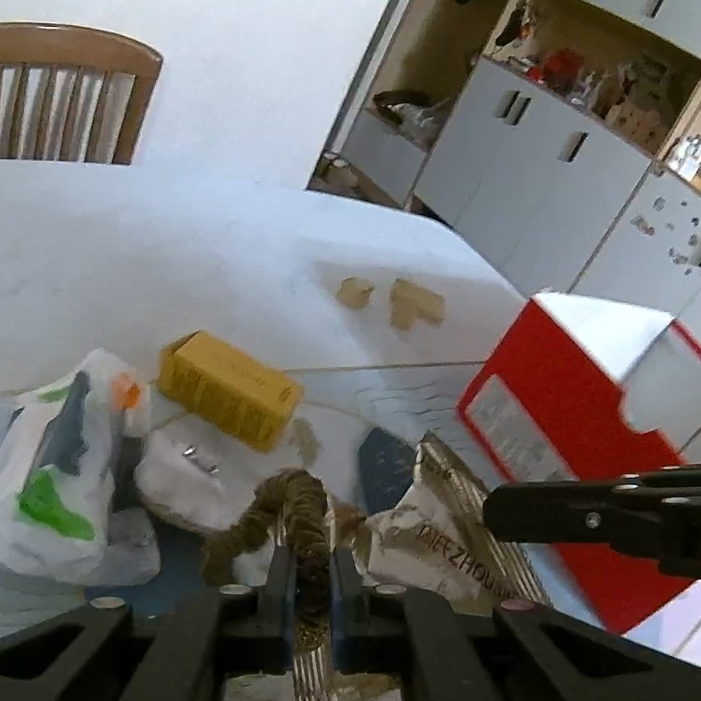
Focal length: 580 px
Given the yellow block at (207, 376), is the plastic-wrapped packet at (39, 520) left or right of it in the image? left
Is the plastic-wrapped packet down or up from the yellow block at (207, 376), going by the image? down
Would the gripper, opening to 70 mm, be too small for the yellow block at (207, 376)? No.
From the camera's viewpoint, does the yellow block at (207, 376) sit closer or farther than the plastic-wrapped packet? farther
